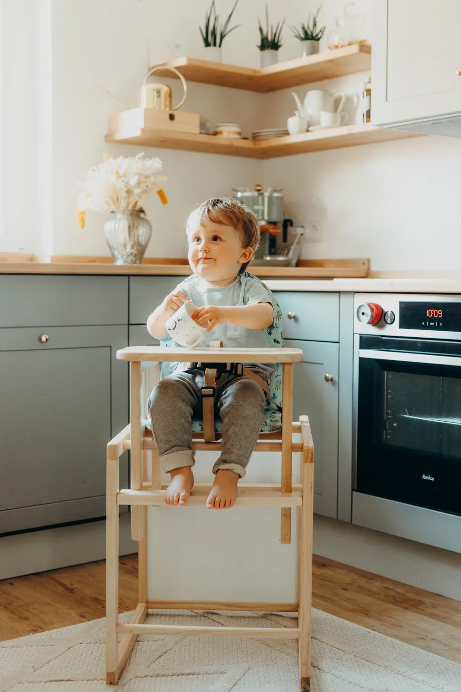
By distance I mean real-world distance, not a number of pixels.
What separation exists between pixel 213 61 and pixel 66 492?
1.83 m

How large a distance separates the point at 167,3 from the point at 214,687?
2602 mm

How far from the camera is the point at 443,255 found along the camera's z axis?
2799 millimetres

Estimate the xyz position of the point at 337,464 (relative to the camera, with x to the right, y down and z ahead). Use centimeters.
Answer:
(34, 38, 245)

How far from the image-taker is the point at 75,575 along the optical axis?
2.41 meters

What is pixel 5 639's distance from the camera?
192 cm

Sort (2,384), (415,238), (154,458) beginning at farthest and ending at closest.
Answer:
1. (415,238)
2. (2,384)
3. (154,458)

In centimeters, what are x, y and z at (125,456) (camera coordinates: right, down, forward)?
(-34, 36, 253)

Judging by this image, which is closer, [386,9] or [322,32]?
[386,9]

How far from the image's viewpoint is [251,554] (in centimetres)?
200

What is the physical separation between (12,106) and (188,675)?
211 centimetres

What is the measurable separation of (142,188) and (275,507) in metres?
1.44

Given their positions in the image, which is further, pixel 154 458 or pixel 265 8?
pixel 265 8

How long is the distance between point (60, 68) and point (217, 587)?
1974 mm

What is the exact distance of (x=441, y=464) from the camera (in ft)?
7.11

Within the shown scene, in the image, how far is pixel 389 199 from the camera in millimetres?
2986

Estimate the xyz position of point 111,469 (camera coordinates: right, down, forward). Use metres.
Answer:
(-0.25, 0.26, 1.63)

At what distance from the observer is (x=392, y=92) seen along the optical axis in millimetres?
2459

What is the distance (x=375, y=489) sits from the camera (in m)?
2.35

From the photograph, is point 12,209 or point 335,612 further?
point 12,209

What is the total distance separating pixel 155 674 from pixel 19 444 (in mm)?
869

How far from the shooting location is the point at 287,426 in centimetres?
166

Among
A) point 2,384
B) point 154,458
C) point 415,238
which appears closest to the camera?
point 154,458
